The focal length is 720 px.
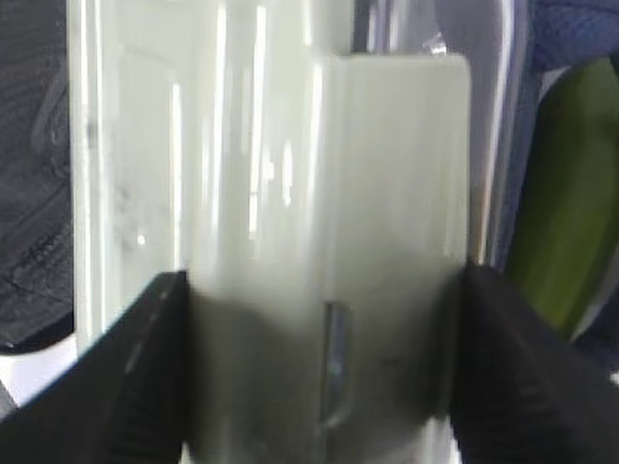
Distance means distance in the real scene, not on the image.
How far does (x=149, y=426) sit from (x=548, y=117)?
0.18 metres

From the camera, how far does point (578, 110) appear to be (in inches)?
8.74

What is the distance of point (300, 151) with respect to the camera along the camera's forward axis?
87 mm

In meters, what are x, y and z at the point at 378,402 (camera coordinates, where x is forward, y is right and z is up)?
(0.098, 0.009, -0.022)

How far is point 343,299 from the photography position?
92 mm

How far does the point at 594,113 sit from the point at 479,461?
152 millimetres

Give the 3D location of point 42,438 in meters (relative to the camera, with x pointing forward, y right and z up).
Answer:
(0.074, -0.026, -0.020)

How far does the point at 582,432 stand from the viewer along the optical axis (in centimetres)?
7.4

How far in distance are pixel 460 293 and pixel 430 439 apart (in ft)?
0.07

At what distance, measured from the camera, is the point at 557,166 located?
22.5cm

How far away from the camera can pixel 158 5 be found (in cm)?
10.2

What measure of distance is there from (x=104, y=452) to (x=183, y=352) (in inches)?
1.30

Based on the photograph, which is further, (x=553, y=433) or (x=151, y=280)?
(x=151, y=280)

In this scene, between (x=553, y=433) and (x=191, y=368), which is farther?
(x=191, y=368)

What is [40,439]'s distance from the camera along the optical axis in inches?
2.92

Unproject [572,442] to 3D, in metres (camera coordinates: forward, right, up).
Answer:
(0.072, 0.025, -0.020)

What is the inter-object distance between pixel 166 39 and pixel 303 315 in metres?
0.04

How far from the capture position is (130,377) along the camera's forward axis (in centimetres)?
8.5

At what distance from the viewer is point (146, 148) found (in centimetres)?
11.0

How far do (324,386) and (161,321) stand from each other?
2.3 centimetres
